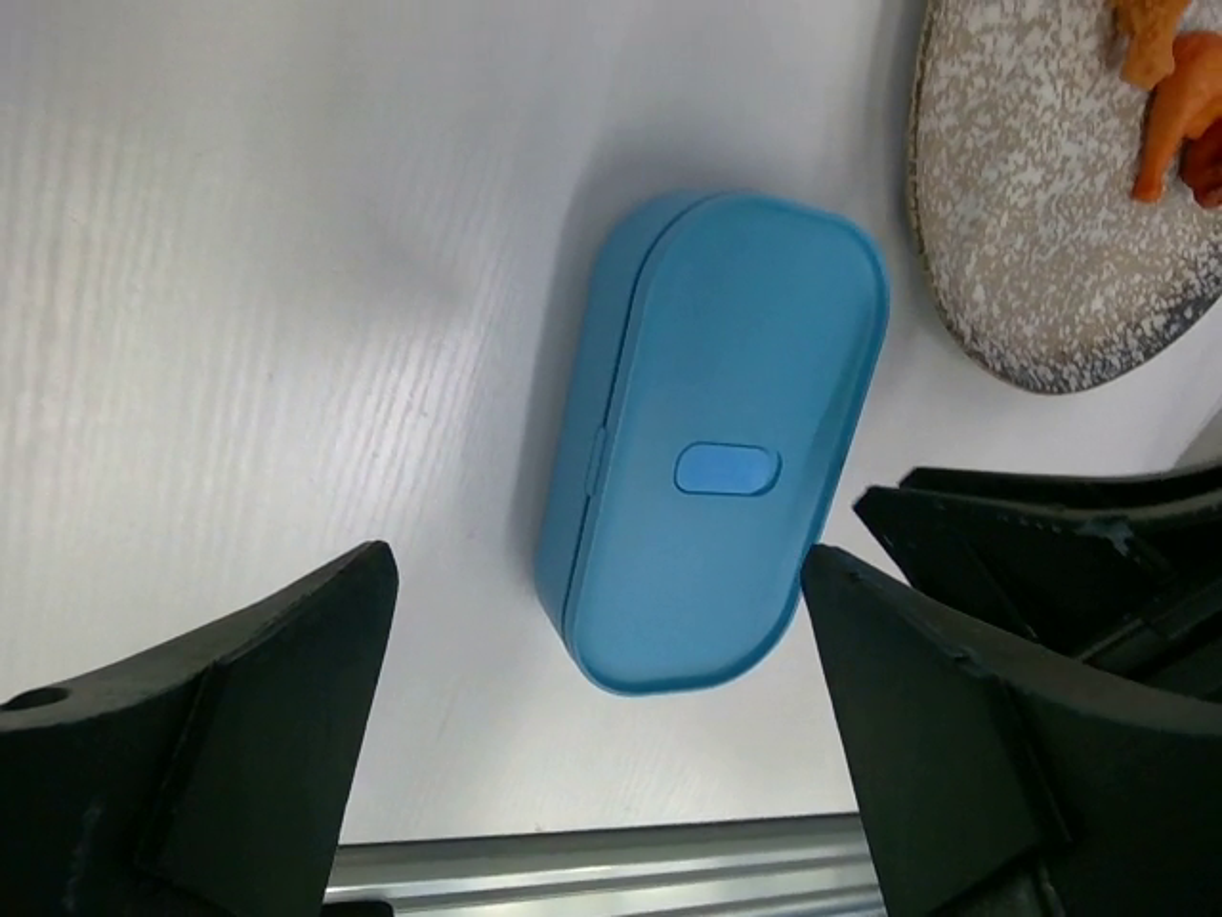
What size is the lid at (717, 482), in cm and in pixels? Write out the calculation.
Physical span ≈ 18.4 cm
Edges: (668, 689), (784, 203)
Span in the image = √((784 − 668)² + (689 − 203)²) = 500 px
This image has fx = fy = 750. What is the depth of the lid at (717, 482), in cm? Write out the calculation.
Distance = focal length × physical span / span in the image = 750 × 18.4 / 500 = 27.6 cm
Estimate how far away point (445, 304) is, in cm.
25.6
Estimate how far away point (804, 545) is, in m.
0.300
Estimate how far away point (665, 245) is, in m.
0.227
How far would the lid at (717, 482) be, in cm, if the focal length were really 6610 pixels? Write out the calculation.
Distance = focal length × physical span / span in the image = 6610 × 18.4 / 500 = 243.2 cm
